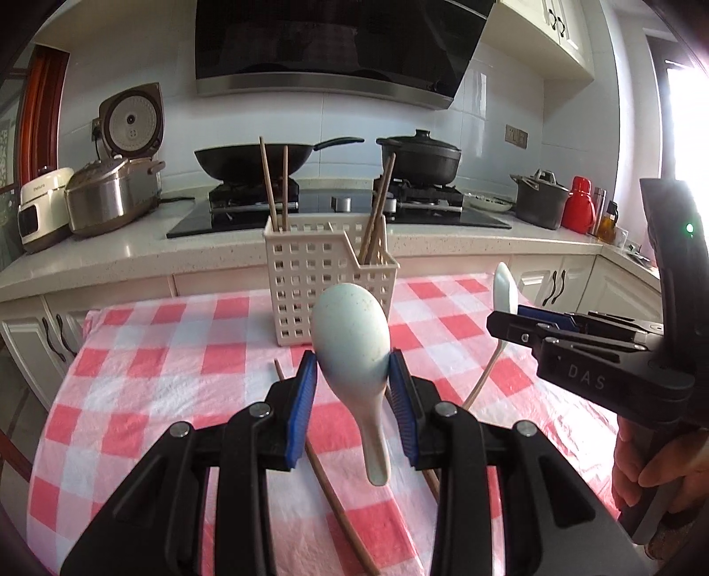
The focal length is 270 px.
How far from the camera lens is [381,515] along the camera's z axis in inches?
6.28

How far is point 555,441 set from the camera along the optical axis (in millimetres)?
202

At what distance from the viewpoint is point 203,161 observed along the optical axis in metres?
0.509

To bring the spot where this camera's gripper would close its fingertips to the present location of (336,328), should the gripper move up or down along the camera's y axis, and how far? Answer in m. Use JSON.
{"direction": "up", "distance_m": 0.018}

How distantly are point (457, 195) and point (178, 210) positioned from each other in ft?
2.602

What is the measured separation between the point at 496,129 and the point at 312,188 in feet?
3.078

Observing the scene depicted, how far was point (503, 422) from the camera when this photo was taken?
0.237 metres

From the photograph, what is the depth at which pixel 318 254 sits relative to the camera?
0.926 ft

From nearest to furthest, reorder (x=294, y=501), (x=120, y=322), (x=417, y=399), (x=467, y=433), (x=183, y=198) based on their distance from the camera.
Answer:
(x=467, y=433)
(x=417, y=399)
(x=294, y=501)
(x=120, y=322)
(x=183, y=198)

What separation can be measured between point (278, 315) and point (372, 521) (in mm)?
237

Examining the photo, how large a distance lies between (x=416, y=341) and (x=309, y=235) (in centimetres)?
20.2

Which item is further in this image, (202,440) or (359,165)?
(359,165)

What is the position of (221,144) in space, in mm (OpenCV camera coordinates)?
(-461, -517, 778)

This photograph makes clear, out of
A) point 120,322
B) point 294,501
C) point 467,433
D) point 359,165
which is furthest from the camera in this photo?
point 359,165

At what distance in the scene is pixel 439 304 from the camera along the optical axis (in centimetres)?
45.0

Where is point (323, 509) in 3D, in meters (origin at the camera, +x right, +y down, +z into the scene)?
(-0.023, 0.169, 0.162)

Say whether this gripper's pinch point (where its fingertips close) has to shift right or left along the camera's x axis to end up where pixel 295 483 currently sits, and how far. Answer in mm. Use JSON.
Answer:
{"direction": "left", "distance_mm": 47}

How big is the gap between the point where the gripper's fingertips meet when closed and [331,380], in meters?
0.016

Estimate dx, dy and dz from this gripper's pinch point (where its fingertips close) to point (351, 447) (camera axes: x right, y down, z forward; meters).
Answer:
(-0.001, 0.105, 0.087)

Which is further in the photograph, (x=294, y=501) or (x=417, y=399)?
(x=294, y=501)

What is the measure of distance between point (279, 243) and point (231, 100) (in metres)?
0.827

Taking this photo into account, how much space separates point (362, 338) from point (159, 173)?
88.2cm

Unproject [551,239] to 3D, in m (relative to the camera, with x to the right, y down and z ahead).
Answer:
(0.547, -0.143, 0.604)

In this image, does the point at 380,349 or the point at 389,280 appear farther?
the point at 389,280

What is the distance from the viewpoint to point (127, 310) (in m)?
0.365

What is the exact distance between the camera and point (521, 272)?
655 millimetres

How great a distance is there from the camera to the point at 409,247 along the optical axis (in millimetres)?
479
